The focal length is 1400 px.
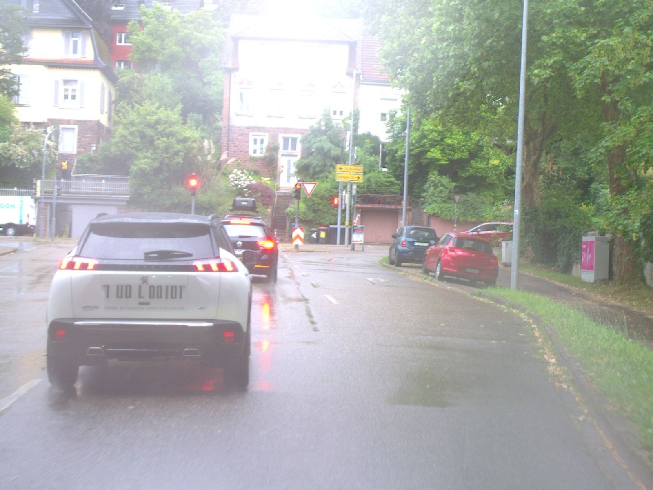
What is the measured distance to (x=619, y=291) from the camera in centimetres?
4035

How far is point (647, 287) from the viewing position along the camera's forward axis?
4048 cm

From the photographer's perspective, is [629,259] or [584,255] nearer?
[629,259]

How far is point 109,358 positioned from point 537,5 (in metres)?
26.1

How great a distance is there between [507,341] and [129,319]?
8185 mm

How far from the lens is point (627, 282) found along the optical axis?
41.2 metres

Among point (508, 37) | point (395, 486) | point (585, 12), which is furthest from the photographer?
point (508, 37)

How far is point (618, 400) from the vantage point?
11.4m

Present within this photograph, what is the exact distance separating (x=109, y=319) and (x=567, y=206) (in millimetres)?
46894

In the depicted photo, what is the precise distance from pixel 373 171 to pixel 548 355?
56.8 m

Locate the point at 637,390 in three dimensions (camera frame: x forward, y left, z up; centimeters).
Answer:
(1150, -255, -119)

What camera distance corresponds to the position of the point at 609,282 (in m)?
43.6

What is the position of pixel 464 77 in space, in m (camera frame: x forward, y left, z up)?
(37.54, -3.71, 4.45)

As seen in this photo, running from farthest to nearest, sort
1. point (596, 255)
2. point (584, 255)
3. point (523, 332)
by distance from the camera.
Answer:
point (584, 255) > point (596, 255) > point (523, 332)

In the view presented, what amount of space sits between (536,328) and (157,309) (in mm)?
11492

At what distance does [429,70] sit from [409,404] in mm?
28049

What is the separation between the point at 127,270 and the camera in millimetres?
11362

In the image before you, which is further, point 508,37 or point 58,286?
point 508,37

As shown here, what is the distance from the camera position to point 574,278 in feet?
157

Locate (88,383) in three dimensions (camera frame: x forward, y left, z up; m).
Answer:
(11.46, 1.95, -1.13)

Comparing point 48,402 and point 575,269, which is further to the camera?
point 575,269

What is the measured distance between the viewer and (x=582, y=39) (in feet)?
112

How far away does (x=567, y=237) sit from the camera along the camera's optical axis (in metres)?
56.1
